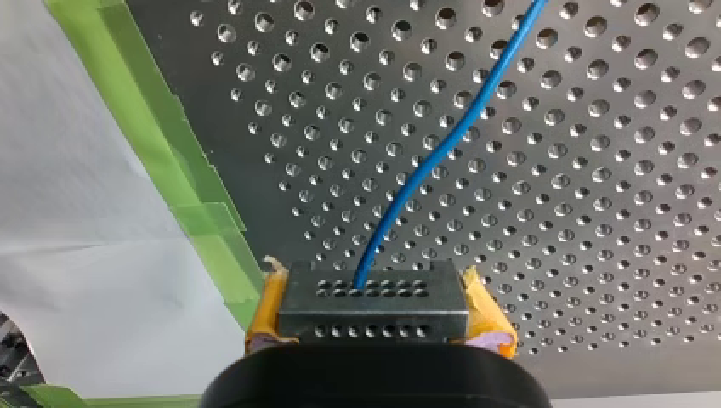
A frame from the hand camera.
What's the range from the camera to the spot at pixel [196, 269]? Round it. Answer in a sentence.
Answer: The camera sees the spot at pixel [196, 269] at a depth of 14 inches.
what depth is the white cloth at [77, 211] at
Round it. Answer in a sentence.
Answer: From the lens, the white cloth at [77, 211] is about 14 inches away.
Next: the spot at pixel [12, 267] or the spot at pixel [220, 56], which is closer to the camera? Answer in a sentence.
Answer: In the comparison between the spot at pixel [12, 267] and the spot at pixel [220, 56], the closer to the camera is the spot at pixel [220, 56].
What depth would a depth sensor at the camera report for the green tape at [160, 135]? Round it. Answer in a sentence.
Answer: From where the picture was taken, the green tape at [160, 135] is about 11 inches away.
What distance is there between the white cloth at [77, 211] and the perforated table at [596, 211]? Round it. Answer in a sentence.
Answer: The segment joining the white cloth at [77, 211] and the perforated table at [596, 211] has a length of 13 inches.
The perforated table at [596, 211] or the spot at pixel [26, 187]: which one is farther away from the camera? Answer in a sentence.
Answer: Between the perforated table at [596, 211] and the spot at pixel [26, 187], the one lying at greater depth is the spot at pixel [26, 187].
Not the pixel distance, the real one: how far is the spot at pixel [220, 56] from the spot at pixel [147, 274]? Round it. Answer in a sentence.
Answer: The spot at pixel [147, 274] lies at a distance from the spot at pixel [220, 56] of about 8 inches.
Tell me by how much the spot at pixel [147, 274] is farther from the camera than the spot at pixel [657, 148]. Round it. Answer in a sentence.
Answer: Subtracting the depth of the spot at pixel [657, 148] from that of the spot at pixel [147, 274] gives 5 inches.
